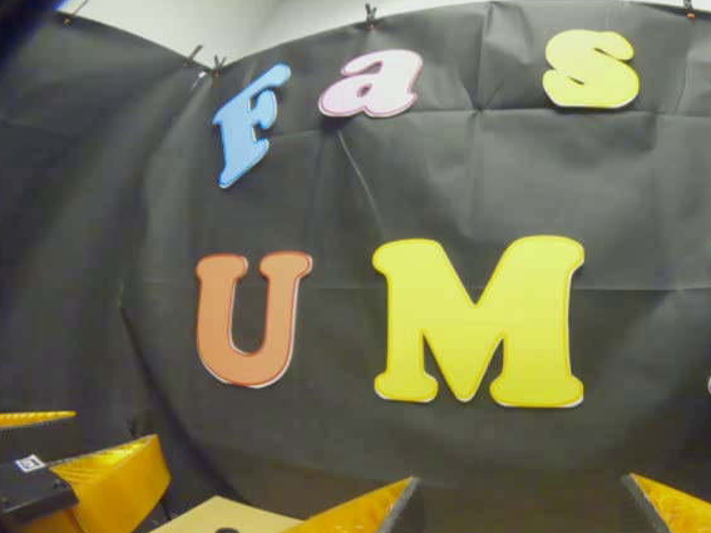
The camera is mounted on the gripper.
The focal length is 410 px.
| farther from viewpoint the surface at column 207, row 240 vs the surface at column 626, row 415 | surface at column 207, row 240 |
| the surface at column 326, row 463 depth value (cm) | 69.1 |
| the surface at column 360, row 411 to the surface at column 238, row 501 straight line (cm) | 46.5 |
